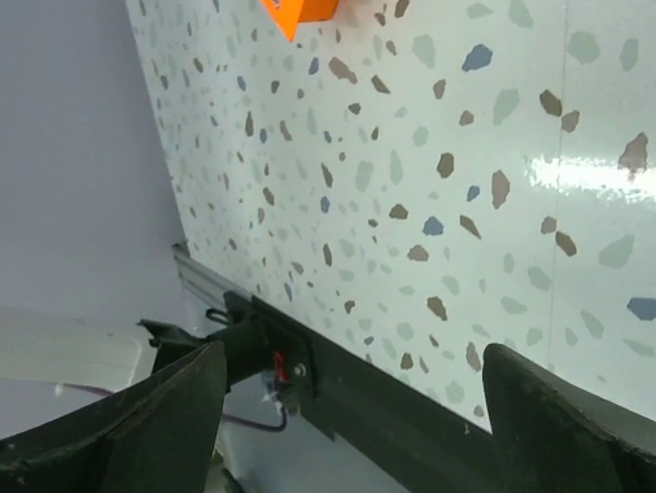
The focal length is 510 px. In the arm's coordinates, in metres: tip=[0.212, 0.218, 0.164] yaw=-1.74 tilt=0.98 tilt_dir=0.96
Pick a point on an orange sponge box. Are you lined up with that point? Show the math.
Orange sponge box: at (293, 0)
Spot straight below the gripper: (623, 236)
Offset right in the image ≈ -0.193 m
Offset up in the image ≈ 0.094 m
Image right, in the arm's axes = (cos(yaw), sin(yaw)) = (cos(-1.74), sin(-1.74)) = (-0.168, -0.986)
Image up, in the arm's axes = (-sin(yaw), cos(yaw)) = (0.986, -0.168)
Move = offset right * image right + offset up * image up = -0.193 * (-0.168, -0.986) + 0.094 * (0.986, -0.168) = (0.125, 0.175) m
Goal = tip + move = (0.212, 0.218) + (0.125, 0.175) = (0.337, 0.393) m
Distance to move = sqrt(0.125^2 + 0.175^2) = 0.215 m
Lined up (within 0.02 m)? 0.215 >= 0.02, so no
